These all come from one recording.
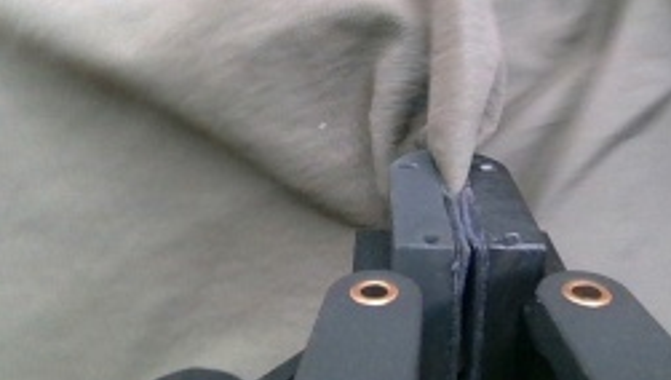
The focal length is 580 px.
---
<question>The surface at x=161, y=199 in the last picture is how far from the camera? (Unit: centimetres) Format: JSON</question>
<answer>{"answer_cm": 18.4}</answer>
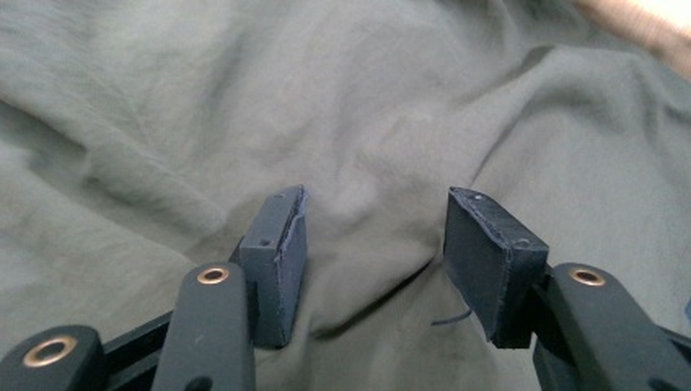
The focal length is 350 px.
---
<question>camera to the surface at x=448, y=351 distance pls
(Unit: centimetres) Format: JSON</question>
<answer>{"answer_cm": 10.0}</answer>
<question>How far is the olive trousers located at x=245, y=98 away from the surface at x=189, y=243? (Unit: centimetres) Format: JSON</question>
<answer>{"answer_cm": 5.7}</answer>
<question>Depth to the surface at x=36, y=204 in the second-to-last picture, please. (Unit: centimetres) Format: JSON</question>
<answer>{"answer_cm": 18.4}</answer>
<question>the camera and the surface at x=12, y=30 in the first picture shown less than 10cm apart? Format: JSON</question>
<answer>{"answer": false}</answer>
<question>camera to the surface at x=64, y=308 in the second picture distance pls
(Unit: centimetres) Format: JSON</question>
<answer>{"answer_cm": 9.3}</answer>
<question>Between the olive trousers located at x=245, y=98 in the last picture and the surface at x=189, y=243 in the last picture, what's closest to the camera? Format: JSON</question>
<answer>{"answer": "surface at x=189, y=243 in the last picture"}</answer>
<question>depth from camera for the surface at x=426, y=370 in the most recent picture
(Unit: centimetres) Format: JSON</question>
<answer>{"answer_cm": 9.7}</answer>
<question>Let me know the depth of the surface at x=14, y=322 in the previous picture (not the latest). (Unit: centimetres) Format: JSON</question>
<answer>{"answer_cm": 17.5}</answer>
